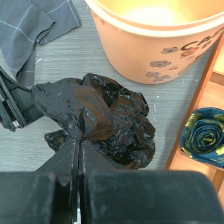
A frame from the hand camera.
Query: Which is closer to the camera if you compare the blue roll at (213, 135) and the spot at pixel (58, 33)?
Result: the blue roll at (213, 135)
Query: Which is closer to the camera if you compare the spot at pixel (119, 53) and the spot at pixel (36, 206)?
Result: the spot at pixel (36, 206)
Query: Which is closer to the camera if you compare the spot at pixel (4, 32) and the spot at pixel (173, 47)?
Result: the spot at pixel (173, 47)
Query: Which is closer to the camera if you compare the spot at pixel (21, 79) and the spot at pixel (117, 18)?
Result: the spot at pixel (117, 18)
Query: How far is the spot at pixel (119, 53) away from the blue roll at (213, 135)?
Result: approx. 221 mm
